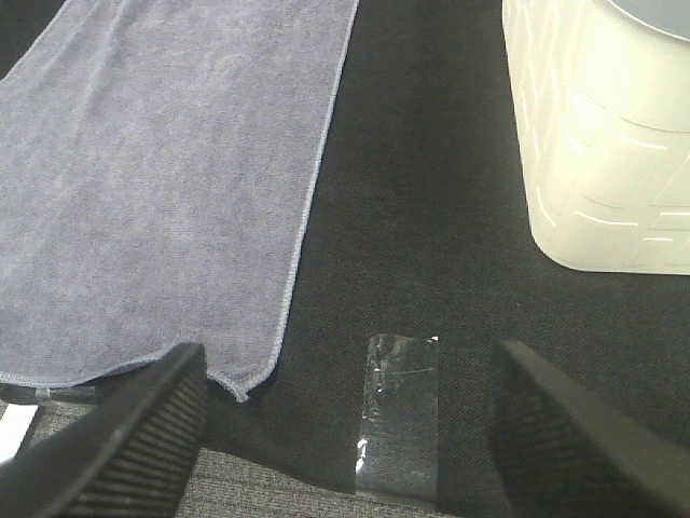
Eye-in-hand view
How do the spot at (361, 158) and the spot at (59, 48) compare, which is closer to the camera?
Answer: spot at (361, 158)
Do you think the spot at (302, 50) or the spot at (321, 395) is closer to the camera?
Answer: spot at (321, 395)
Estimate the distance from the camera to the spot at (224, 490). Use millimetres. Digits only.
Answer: 309
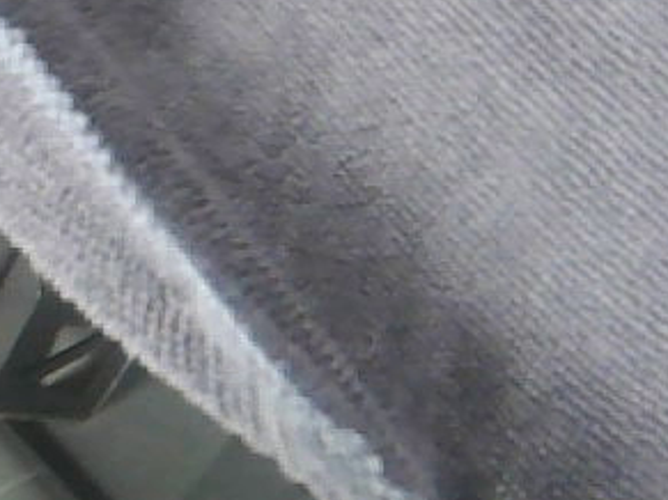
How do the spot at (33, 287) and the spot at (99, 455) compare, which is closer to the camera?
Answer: spot at (33, 287)
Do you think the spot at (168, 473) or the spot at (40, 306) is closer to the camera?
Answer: spot at (40, 306)
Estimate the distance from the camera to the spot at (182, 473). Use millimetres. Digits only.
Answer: 393
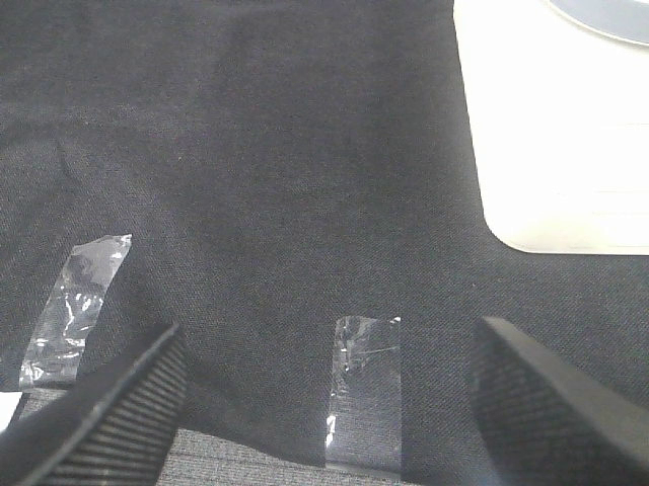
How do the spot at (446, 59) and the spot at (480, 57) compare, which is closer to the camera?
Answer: spot at (480, 57)
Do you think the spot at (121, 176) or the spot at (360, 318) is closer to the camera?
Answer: spot at (360, 318)
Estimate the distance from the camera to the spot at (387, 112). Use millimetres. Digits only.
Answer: 453
